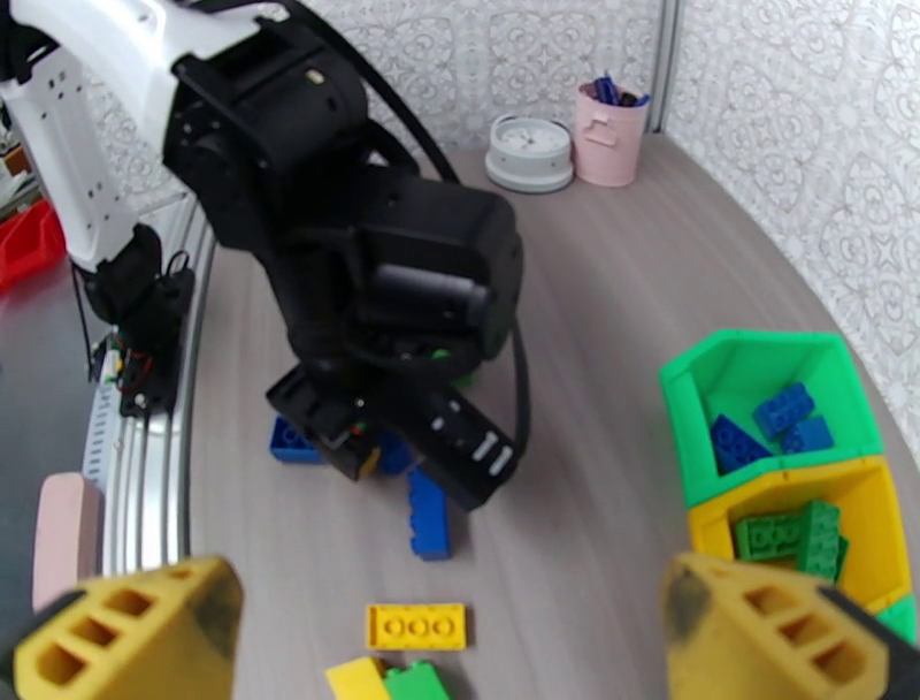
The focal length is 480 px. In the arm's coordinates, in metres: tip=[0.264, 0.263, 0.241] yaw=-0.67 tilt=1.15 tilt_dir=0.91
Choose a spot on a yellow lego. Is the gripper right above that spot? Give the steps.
Yellow lego: pixel (416, 626)
Where the gripper would land: (474, 649)
Offset right in the image: about -0.037 m
Offset up in the image: about 0.016 m
Image right, in the arm's axes = (cos(yaw), sin(yaw)) = (cos(-0.67), sin(-0.67)) = (0.784, -0.621)
Image up, in the arm's axes = (-sin(yaw), cos(yaw)) = (0.621, 0.784)
Move = offset right * image right + offset up * image up = -0.037 * (0.784, -0.621) + 0.016 * (0.621, 0.784) = (-0.019, 0.036) m
Goal = tip + move = (0.264, 0.263) + (-0.019, 0.036) = (0.245, 0.299) m
Length of the move = sqrt((-0.019)^2 + 0.036^2) = 0.041 m
Lined up (within 0.02 m)? 0.041 >= 0.02, so no
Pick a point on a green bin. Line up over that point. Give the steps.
Green bin: pixel (690, 397)
Where the gripper would land: (474, 649)
Offset right in the image: about 0.171 m
Offset up in the image: about 0.163 m
Image right, in the arm's axes = (cos(yaw), sin(yaw)) = (cos(-0.67), sin(-0.67)) = (0.784, -0.621)
Image up, in the arm's axes = (-sin(yaw), cos(yaw)) = (0.621, 0.784)
Move = offset right * image right + offset up * image up = 0.171 * (0.784, -0.621) + 0.163 * (0.621, 0.784) = (0.235, 0.022) m
Goal = tip + move = (0.264, 0.263) + (0.235, 0.022) = (0.499, 0.285) m
Length of the move = sqrt(0.235^2 + 0.022^2) = 0.236 m
Lined up already (within 0.02 m)? 0.236 >= 0.02, so no
